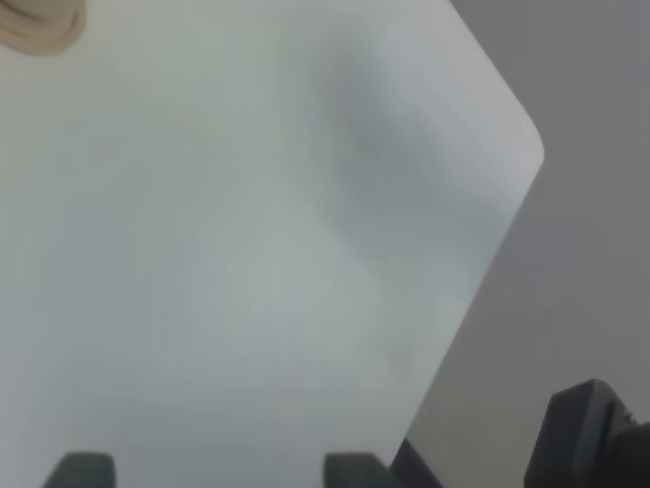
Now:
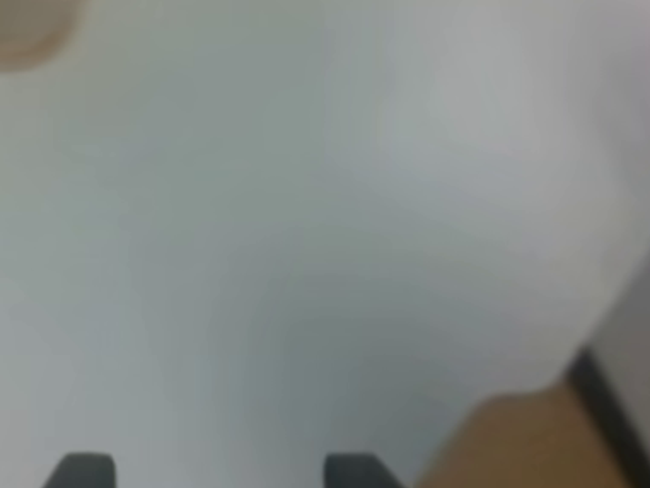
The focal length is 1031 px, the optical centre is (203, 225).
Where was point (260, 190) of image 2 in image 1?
[68, 296]
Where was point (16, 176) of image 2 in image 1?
out of view
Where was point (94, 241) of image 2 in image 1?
out of view
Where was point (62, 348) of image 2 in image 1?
out of view
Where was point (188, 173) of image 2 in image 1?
out of view
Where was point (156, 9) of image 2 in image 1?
out of view
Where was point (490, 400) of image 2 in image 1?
hidden
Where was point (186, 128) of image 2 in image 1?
out of view
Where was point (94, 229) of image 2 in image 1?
out of view
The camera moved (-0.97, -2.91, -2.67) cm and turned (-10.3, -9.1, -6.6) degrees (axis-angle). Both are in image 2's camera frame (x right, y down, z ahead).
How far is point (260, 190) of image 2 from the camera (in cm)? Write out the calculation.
Same point in image 1: (68, 296)
Lens distortion: small
With the camera's turn undone = (68, 296) rotated by (10.3, 9.1, 6.6) degrees = (236, 104)
Parallax in y = 104 - 190 = -86 px
Pixels from centre = 104 - 225 = -121 px
Depth = (focal length × move down - pixels from centre × move ahead) / parallax = (1031 × (-2.91) - (-121) × (-2.67)) / (-86) = (-3000.21 - 323.07) / (-86) = -3323.28 / (-86) = 38.6 cm
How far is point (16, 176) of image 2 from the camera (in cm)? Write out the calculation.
Same point in image 1: out of view, so can't triangulate
Depth by eye ≈ 32.6 cm
